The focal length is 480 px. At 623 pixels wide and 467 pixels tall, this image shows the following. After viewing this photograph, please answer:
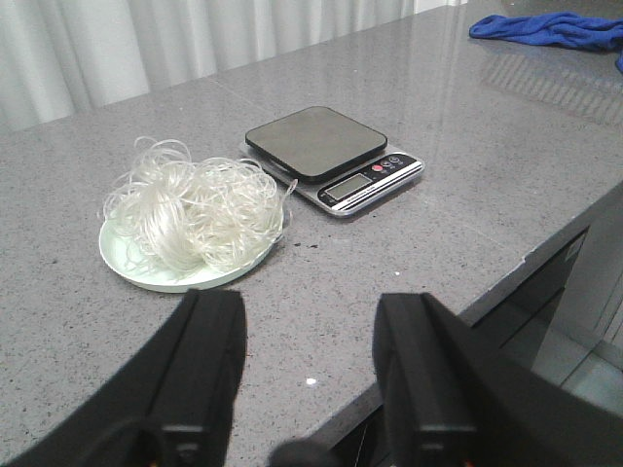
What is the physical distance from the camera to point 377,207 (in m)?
0.532

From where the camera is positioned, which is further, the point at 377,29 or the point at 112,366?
the point at 377,29

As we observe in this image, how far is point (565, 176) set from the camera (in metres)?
0.570

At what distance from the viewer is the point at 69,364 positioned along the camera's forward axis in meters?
0.381

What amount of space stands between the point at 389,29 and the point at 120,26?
0.575 m

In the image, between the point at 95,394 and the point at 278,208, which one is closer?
the point at 95,394

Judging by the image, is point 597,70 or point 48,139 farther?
point 597,70

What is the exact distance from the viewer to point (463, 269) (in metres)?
0.452

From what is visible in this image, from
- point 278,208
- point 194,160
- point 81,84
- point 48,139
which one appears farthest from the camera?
point 81,84

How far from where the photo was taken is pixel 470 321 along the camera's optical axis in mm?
430

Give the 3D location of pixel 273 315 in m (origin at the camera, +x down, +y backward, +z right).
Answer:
(0.090, -0.413, -0.034)

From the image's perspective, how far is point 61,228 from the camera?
0.521 meters

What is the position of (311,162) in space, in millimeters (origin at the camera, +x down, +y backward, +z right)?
(-56, -545, -2)

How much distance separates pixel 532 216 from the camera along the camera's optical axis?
0.512 m

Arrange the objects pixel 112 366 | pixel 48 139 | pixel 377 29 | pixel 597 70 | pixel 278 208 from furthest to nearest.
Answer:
pixel 377 29
pixel 597 70
pixel 48 139
pixel 278 208
pixel 112 366

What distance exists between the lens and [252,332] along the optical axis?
400 millimetres

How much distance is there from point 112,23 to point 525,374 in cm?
79.9

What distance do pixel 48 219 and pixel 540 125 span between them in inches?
25.28

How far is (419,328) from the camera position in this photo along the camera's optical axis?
3.92 inches

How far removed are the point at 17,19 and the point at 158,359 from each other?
0.733m

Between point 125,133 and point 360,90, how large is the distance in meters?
0.375

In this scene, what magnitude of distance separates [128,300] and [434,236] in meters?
0.301

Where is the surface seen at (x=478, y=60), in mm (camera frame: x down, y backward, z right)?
(-277, -881, 305)
